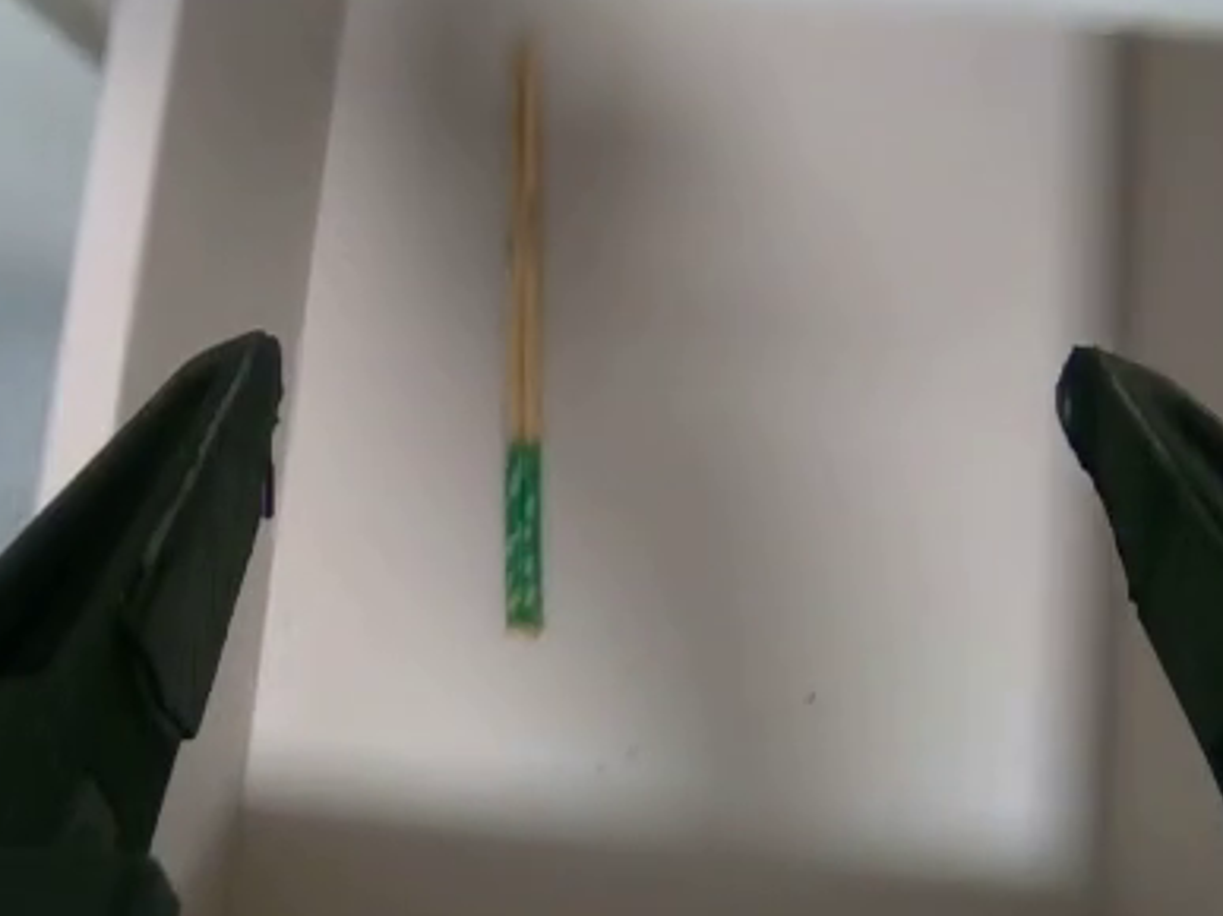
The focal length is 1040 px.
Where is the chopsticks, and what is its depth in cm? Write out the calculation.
Position in the image: (523, 336)
Edge pixels: (523, 42), (523, 630)
Apparent size = 630 - 42 = 588 px
Physical size ≈ 24.4 cm
Distance = focal length × physical size / apparent size = 1040 × 24.4 / 588 = 43.2 cm
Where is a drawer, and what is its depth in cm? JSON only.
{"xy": [864, 465], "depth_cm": 42.0}
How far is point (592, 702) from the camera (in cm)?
41.4
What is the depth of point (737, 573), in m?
0.42
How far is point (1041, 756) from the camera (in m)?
0.39
